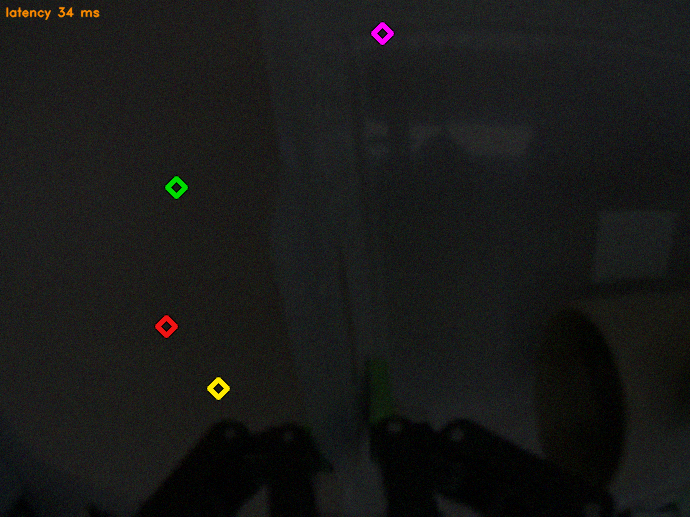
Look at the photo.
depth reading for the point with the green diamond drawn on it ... 17.0 centimeters
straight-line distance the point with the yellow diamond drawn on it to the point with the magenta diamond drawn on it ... 20.5 centimeters
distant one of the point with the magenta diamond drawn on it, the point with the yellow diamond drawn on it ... the point with the yellow diamond drawn on it
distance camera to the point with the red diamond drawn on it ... 20.3 centimeters
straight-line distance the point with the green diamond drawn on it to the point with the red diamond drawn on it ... 8.1 centimeters
